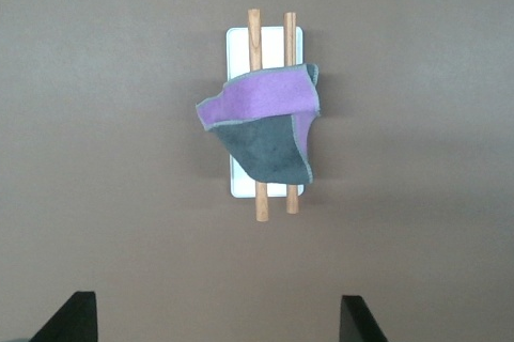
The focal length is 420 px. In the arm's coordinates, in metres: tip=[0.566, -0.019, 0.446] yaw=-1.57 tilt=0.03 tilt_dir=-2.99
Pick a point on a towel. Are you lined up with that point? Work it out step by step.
Towel: at (262, 114)
Going straight down, the gripper lands at: (238, 171)
Gap right in the picture ≈ 0.030 m
Gap up in the picture ≈ 0.080 m
Picture right, in the arm's axes = (cos(yaw), sin(yaw)) = (cos(-1.57), sin(-1.57)) = (0.001, -1.000)
Picture up, in the arm's axes = (-sin(yaw), cos(yaw)) = (1.000, 0.001)
Move = gap right · picture right + gap up · picture up = 0.030 · (0.001, -1.000) + 0.080 · (1.000, 0.001) = (0.080, -0.030) m
Goal = tip + move = (0.566, -0.019) + (0.080, -0.030) = (0.646, -0.049) m
Distance to move = √(0.080² + (-0.030)²) = 0.085 m
Lined up (within 0.02 m)? 0.085 ≥ 0.02, so no
